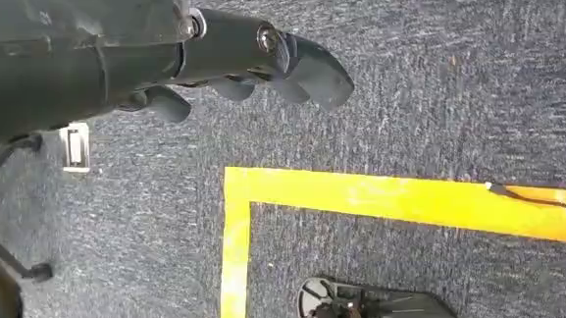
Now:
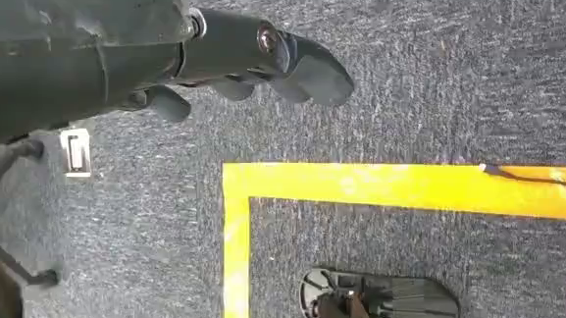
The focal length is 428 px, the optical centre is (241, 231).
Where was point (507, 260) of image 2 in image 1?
[508, 280]
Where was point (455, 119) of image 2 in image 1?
[463, 136]
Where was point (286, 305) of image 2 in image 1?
[284, 312]
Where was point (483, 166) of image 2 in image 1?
[488, 184]
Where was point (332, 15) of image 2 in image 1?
[342, 23]
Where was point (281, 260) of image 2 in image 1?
[280, 267]
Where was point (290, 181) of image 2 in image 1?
[293, 188]
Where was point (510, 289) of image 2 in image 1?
[509, 308]
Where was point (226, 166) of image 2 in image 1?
[228, 169]
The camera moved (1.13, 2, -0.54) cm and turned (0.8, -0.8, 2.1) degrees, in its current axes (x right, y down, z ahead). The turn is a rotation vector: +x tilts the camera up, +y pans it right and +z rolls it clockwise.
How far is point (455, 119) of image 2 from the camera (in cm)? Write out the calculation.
Same point in image 1: (463, 136)
Lens distortion: small
Corrected for the turn = (463, 136) rotated by (-0.8, 0.8, -2.1) degrees = (466, 133)
Shift in y = 133 - 119 = 14 px
Pixels from centre = 133 - 231 = -98 px
Depth = (focal length × move down - pixels from centre × move ahead) / shift = (428 × 2 - (-98) × (-0.54)) / 14 = (856 - 52.92) / 14 = 803.08 / 14 = 57.4 cm
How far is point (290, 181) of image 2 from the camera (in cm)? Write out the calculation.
Same point in image 1: (293, 188)
Lens distortion: small
Corrected for the turn = (293, 188) rotated by (-0.8, 0.8, -2.1) degrees = (297, 192)
Shift in y = 192 - 181 = 11 px
Pixels from centre = 192 - 231 = -39 px
Depth = (focal length × move down - pixels from centre × move ahead) / shift = (428 × 2 - (-39) × (-0.54)) / 11 = (856 - 21.06) / 11 = 834.94 / 11 = 75.9 cm
